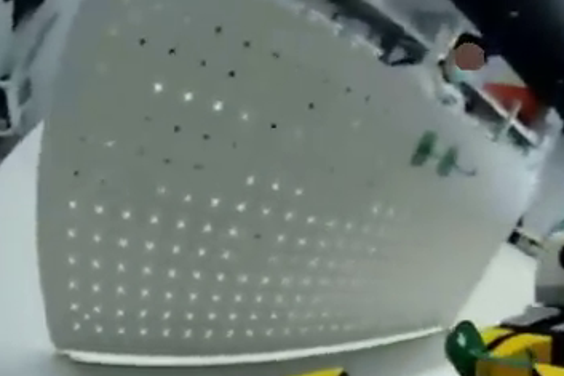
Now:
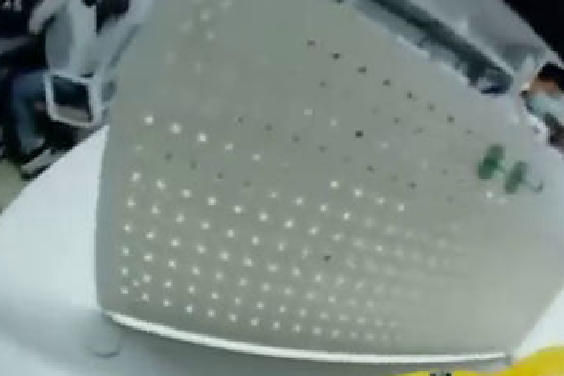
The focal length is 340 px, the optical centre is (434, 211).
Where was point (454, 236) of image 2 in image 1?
[392, 223]
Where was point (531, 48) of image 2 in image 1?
[445, 17]
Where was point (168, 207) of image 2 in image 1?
[110, 231]
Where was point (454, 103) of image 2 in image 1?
[391, 95]
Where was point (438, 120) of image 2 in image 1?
[375, 114]
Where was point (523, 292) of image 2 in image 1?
[457, 268]
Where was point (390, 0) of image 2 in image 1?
out of view
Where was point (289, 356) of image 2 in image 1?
[245, 360]
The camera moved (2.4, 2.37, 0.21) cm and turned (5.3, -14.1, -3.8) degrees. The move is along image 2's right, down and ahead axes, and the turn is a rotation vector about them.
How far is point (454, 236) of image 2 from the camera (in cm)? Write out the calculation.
Match in image 1: (392, 223)
Lens distortion: small
Without the rotation = (392, 223) rotated by (-5.3, 14.1, 3.8) degrees = (474, 255)
Parallax in x = 474 - 454 = 20 px
Pixels from centre = 474 - 434 = 40 px
Depth = (focal length · move right - pixels from centre · move ahead) / parallax = (340 · 2.4 - 40 · 0.21) / 20 = (816 - 8.4) / 20 = 807.6 / 20 = 40.4 cm
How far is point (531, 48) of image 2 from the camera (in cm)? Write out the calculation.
Match in image 1: (445, 17)
Lens distortion: too large to triangulate
Depth by eye ≈ 290.8 cm
